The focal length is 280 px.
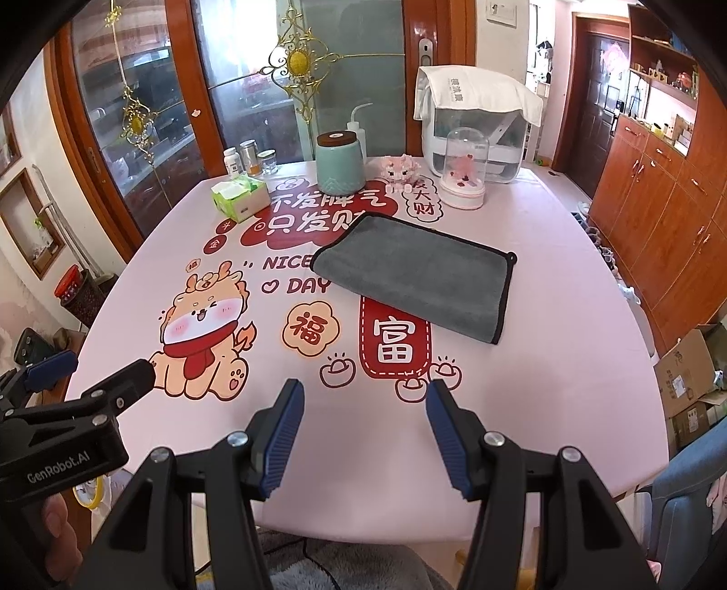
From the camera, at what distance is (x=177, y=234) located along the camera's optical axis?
582 millimetres

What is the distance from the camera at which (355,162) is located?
54.3cm

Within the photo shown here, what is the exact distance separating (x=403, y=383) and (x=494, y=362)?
12.2cm

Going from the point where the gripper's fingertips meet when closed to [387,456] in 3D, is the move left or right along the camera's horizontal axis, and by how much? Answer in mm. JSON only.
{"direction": "right", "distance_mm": 24}

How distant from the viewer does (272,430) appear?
8.3 cm

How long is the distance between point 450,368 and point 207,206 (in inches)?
28.78

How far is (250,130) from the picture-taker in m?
0.697

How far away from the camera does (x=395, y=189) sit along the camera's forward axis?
59.3 centimetres

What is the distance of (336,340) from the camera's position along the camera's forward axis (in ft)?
1.204

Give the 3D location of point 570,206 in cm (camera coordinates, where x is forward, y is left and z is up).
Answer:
(186.1, -185.5, 95.7)

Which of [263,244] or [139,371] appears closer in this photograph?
[139,371]

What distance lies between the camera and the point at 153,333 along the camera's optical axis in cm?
39.3

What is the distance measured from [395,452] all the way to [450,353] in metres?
0.143

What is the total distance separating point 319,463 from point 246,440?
0.232 metres

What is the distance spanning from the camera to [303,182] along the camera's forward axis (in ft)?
2.179

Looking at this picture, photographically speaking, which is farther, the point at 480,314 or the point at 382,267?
the point at 382,267

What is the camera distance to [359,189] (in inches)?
23.34

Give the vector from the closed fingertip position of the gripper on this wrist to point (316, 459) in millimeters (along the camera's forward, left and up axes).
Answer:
(144, 53, -126)

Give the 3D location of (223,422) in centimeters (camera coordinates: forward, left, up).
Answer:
(30.1, 17.9, -14.0)

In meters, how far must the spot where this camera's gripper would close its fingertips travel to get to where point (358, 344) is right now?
0.231

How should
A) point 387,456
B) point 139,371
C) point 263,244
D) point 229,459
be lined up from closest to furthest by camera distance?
point 229,459, point 139,371, point 387,456, point 263,244

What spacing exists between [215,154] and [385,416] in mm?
944

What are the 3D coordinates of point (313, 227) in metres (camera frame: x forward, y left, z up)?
(0.526, 0.101, 0.168)

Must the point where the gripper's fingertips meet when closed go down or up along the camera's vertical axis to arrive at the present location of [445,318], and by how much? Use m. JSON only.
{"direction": "up", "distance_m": 0.029}

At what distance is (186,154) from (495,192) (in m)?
2.010

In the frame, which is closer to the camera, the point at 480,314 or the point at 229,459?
the point at 229,459

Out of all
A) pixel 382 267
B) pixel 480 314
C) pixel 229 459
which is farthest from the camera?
pixel 382 267
